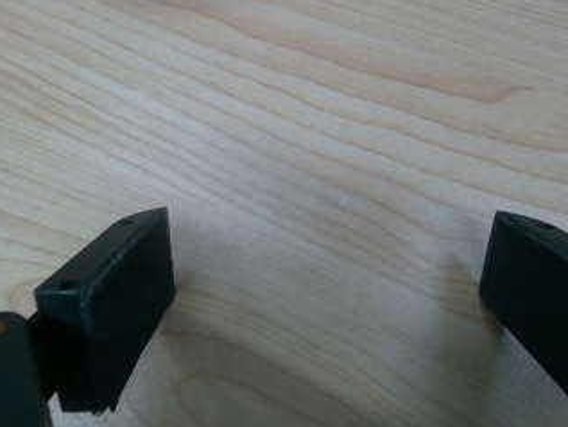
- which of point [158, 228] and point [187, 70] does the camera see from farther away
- point [187, 70]
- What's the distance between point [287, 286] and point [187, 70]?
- 8.5 cm
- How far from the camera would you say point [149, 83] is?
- 13.5 cm
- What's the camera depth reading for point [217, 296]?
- 10.2 cm
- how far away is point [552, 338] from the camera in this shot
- 6.9 cm
